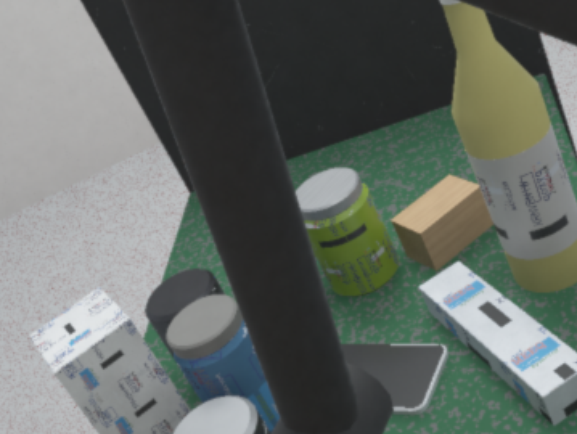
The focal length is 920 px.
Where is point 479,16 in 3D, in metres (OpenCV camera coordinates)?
(0.152, -0.159, 0.722)

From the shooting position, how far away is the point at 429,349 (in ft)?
2.714

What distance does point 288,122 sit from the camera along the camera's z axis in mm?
1268

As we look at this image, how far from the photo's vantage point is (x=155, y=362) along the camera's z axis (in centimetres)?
74.4

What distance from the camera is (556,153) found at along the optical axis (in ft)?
2.554

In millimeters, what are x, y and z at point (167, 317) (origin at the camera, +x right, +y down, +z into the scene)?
(-110, 92, 860)

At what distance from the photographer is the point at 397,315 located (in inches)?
35.36

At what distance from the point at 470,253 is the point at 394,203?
0.518ft

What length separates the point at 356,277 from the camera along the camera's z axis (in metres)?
0.929

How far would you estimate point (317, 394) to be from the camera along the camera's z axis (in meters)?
0.556

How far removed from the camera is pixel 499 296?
2.643 feet
